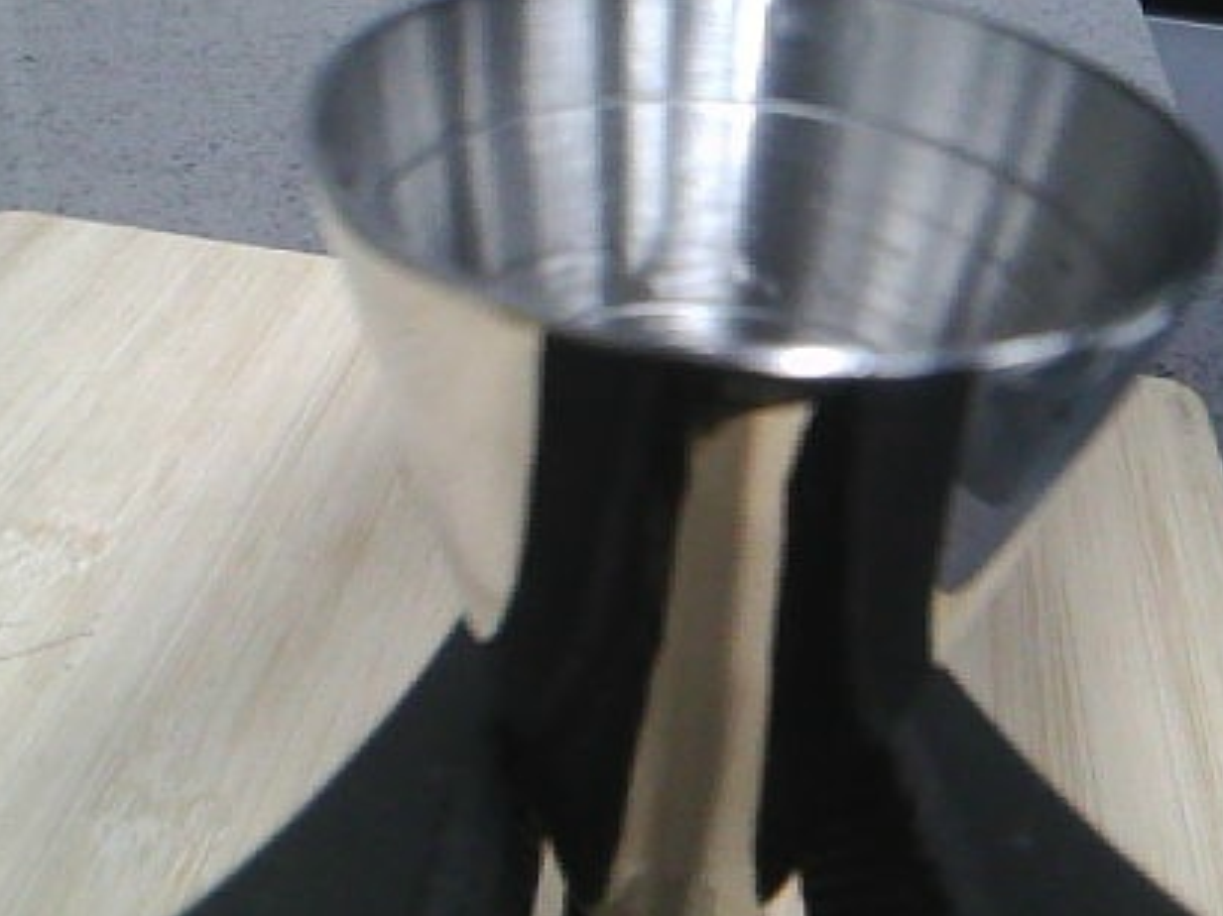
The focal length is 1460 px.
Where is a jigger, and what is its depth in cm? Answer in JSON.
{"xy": [760, 275], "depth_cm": 9.9}
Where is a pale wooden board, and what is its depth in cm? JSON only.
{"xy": [93, 578], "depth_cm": 24.8}
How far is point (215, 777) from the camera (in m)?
0.217
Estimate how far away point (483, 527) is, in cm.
7.2
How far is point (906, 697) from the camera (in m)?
0.085
